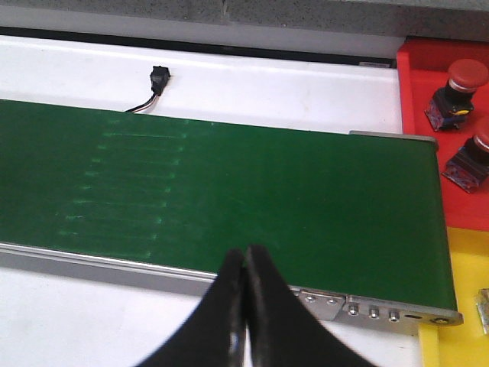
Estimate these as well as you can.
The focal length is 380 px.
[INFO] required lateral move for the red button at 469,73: Right
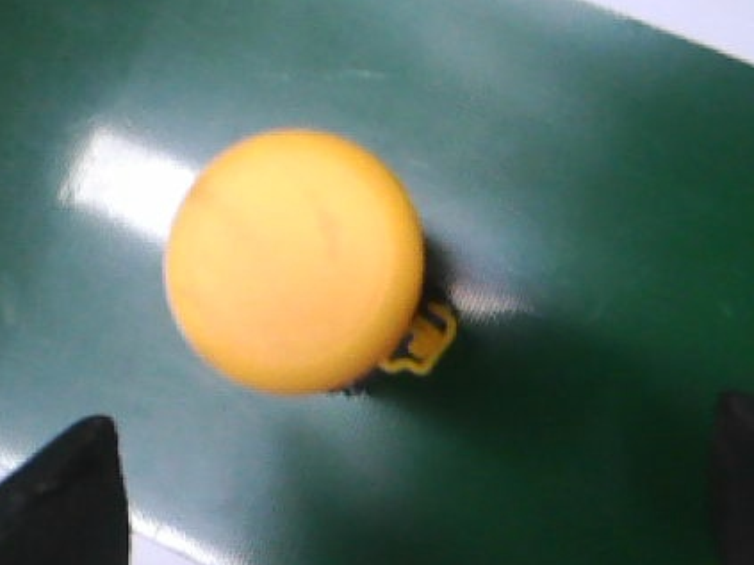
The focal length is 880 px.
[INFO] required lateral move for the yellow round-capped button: Left
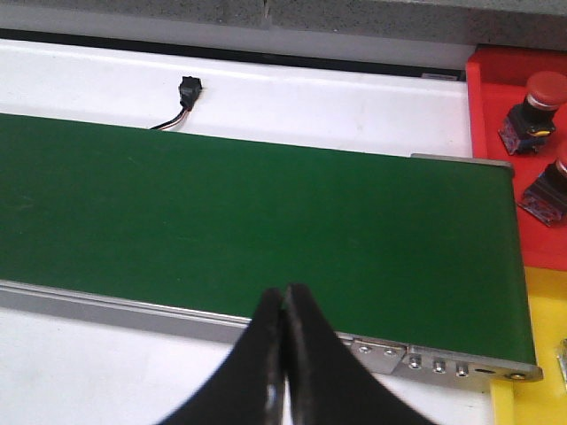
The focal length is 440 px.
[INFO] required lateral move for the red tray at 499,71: Right
